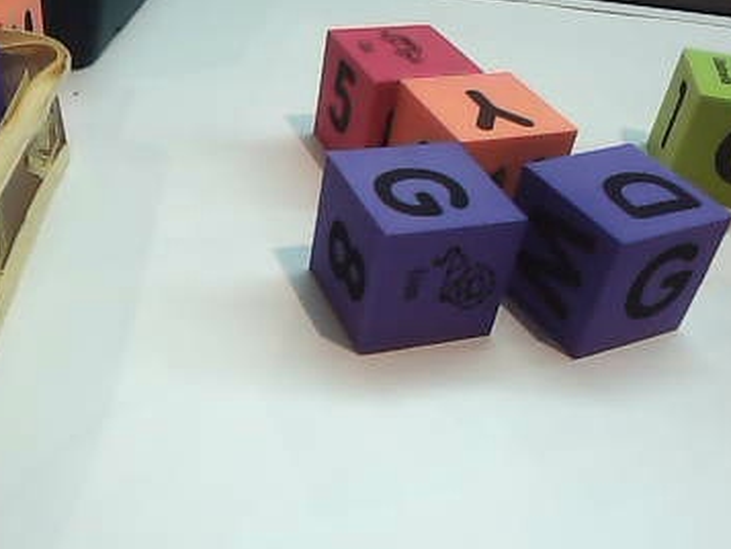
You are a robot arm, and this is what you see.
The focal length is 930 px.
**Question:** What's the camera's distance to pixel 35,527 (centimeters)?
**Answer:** Around 23.6 centimetres.

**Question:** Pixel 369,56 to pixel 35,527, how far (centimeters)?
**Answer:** Around 23.2 centimetres.

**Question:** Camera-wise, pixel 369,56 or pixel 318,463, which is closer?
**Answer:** Pixel 318,463.

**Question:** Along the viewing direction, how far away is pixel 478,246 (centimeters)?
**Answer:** Around 30.1 centimetres.

